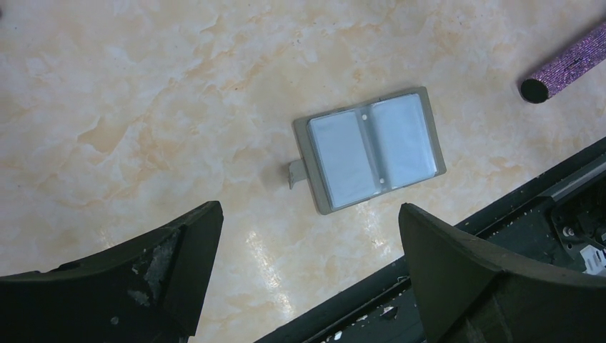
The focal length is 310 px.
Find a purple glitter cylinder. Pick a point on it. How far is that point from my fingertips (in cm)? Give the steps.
Where the fingertips would meet: pixel (308, 211), depth ≈ 14.9 cm
Purple glitter cylinder: pixel (584, 55), depth ≈ 38.0 cm
Ahead = object depth − fingertip depth = 38.0 − 14.9 = 23.1 cm
Right of the fingertips ≈ 34.3 cm
Down from the fingertips ≈ -16.4 cm
Distance = √(ahead² + right² + down²) = √(23.1² + 34.3² + (-16.4)²) = 44.5 cm
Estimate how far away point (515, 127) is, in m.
0.397
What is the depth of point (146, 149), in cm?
29.0
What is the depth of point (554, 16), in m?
0.417
